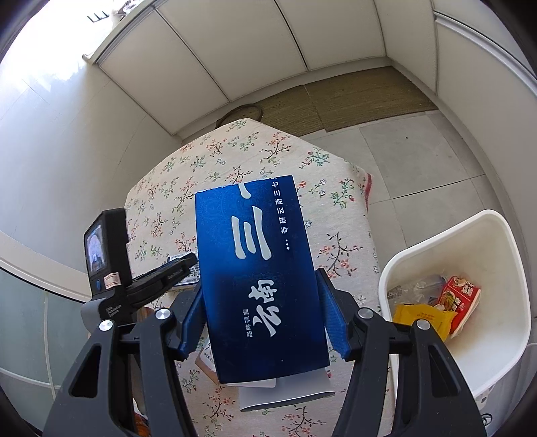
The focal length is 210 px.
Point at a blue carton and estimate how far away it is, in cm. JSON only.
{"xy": [265, 323], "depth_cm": 9.0}
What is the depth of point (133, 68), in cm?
59.7
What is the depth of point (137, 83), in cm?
68.0
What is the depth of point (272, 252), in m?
0.10
